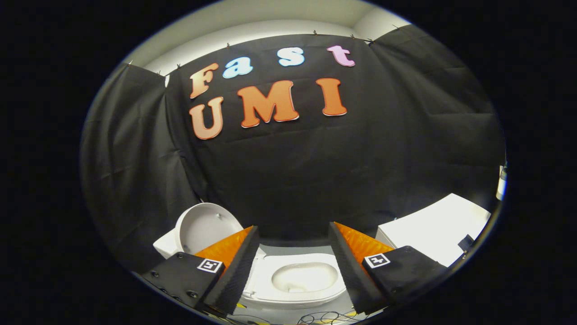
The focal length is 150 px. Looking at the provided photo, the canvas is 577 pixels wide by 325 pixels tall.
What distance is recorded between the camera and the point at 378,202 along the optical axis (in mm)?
962

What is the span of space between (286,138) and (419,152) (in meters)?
1.01

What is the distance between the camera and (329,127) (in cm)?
90.8

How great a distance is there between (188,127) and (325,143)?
1129 millimetres

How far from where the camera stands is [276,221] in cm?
110.1

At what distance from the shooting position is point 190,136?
3.301ft

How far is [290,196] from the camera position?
1.03 meters

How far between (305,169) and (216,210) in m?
0.63

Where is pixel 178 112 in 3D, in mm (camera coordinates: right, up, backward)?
(-1043, 583, -945)

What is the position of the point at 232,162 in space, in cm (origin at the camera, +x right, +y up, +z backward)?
(-43.7, 5.2, -100.8)

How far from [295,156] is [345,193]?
0.46 meters

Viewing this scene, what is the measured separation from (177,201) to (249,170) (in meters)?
0.71

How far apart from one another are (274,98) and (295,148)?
0.42 m

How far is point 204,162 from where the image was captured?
103.9cm

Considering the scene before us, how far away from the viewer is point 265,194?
1.05m

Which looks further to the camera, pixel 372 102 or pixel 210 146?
pixel 210 146

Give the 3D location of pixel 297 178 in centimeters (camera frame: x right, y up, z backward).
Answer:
(3.0, -7.4, -99.1)

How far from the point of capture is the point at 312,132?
92.1cm

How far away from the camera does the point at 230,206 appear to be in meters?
1.11
